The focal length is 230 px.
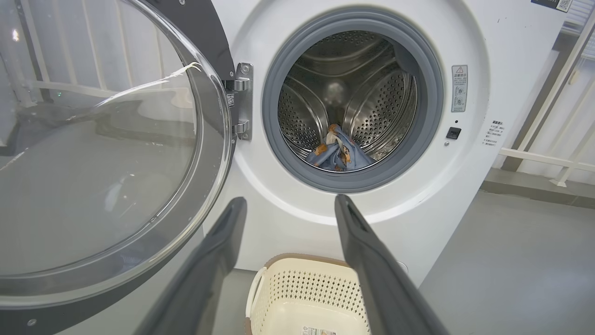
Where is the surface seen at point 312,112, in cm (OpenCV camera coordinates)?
(4.6, -14.7, 67.3)

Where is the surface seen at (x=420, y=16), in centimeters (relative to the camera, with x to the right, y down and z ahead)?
(18.5, -21.7, 32.9)

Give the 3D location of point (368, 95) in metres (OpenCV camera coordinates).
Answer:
(0.203, -0.189, 0.643)

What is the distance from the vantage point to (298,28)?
13.80 inches

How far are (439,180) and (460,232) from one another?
0.614 meters

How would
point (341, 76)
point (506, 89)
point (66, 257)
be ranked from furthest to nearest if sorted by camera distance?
point (341, 76), point (506, 89), point (66, 257)

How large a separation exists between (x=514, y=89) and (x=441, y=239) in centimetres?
32.6

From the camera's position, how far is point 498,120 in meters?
0.373

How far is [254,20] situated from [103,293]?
38.3 centimetres

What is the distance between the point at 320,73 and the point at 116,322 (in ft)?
2.531

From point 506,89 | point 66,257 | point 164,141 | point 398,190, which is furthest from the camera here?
point 398,190

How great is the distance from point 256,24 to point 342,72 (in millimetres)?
358

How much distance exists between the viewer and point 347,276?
511 millimetres

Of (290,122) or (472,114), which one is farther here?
(290,122)

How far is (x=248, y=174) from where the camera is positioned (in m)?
0.456

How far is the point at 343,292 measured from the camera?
52.8cm

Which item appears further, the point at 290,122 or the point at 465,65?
the point at 290,122

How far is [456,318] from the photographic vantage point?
1.817ft

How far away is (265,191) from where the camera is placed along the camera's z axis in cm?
47.5

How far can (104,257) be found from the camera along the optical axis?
0.701ft

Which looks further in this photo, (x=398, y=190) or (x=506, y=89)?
(x=398, y=190)

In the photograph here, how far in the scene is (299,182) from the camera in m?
0.471

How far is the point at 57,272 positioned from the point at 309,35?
0.403 m
